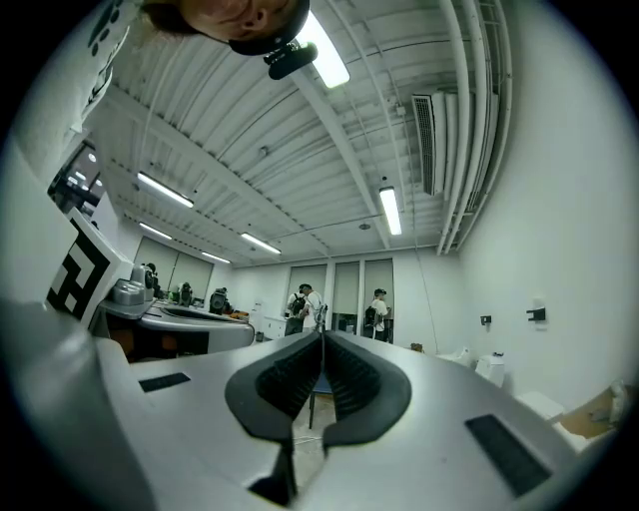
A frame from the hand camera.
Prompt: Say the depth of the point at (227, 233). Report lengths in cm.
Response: The depth is 396.9 centimetres.

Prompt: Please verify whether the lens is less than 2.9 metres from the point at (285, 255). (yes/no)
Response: no

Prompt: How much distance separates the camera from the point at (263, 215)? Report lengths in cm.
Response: I'd say 318.4 centimetres.

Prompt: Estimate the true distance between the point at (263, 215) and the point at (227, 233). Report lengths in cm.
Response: I'd say 168.7 centimetres.

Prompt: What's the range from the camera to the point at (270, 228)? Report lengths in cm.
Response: Roughly 367.8 centimetres.

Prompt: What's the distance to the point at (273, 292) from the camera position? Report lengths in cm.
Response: Roughly 520.4 centimetres.

